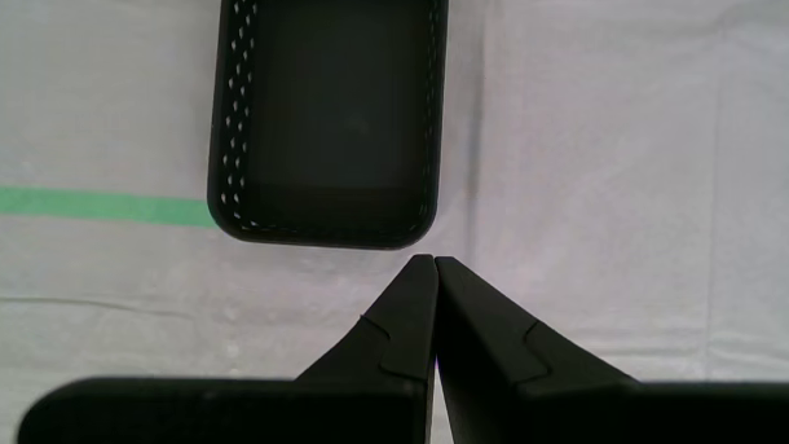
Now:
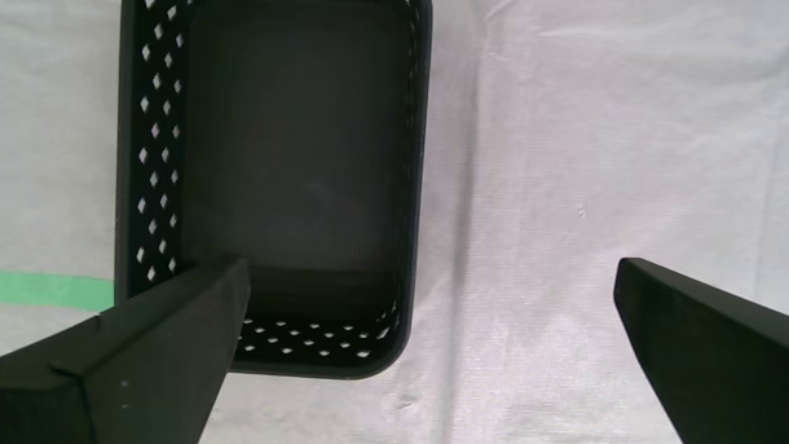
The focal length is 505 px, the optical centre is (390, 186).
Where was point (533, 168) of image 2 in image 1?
[528, 106]
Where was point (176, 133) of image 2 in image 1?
[249, 78]
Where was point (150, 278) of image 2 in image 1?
[229, 184]
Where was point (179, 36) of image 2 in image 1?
[254, 5]
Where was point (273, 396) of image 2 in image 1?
[320, 296]
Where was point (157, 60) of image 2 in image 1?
[242, 17]
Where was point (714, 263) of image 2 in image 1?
[678, 182]
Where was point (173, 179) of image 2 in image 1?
[246, 113]
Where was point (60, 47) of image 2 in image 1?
[160, 17]
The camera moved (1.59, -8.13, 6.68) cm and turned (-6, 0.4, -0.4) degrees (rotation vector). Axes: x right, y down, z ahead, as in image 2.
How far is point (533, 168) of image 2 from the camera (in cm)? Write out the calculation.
In image 1: (528, 106)
Lens distortion: small
Without the rotation = (528, 106) rotated by (6, -0.4, 0.4) degrees = (528, 52)
Shift in y = 52 - 168 = -116 px
Pixels from centre = 52 - 186 = -134 px
Depth = (focal length * move down - pixels from centre * move ahead) / shift = (505 * (-8.13) - (-134) * 6.68) / (-116) = (-4105.65 - (-895.12)) / (-116) = -3210.53 / (-116) = 27.7 cm
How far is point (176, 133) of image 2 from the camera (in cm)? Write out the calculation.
In image 1: (249, 78)
Lens distortion: small
Without the rotation = (249, 78) rotated by (6, -0.4, 0.4) degrees = (242, 20)
Shift in y = 20 - 133 = -113 px
Pixels from centre = 20 - 186 = -166 px
Depth = (focal length * move down - pixels from centre * move ahead) / shift = (505 * (-8.13) - (-166) * 6.68) / (-113) = (-4105.65 - (-1108.88)) / (-113) = -2996.77 / (-113) = 26.5 cm
